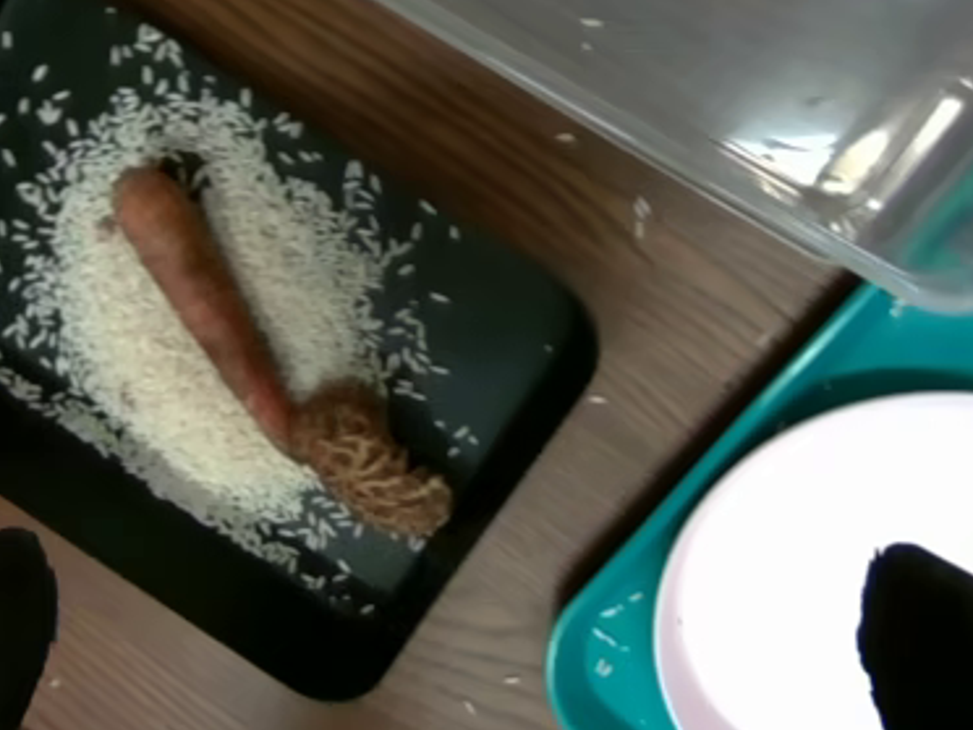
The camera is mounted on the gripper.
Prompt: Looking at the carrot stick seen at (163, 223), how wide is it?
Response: 0.9 inches.

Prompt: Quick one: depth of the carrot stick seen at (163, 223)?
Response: 12.0 inches.

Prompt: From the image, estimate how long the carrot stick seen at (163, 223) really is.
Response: 4.3 inches.

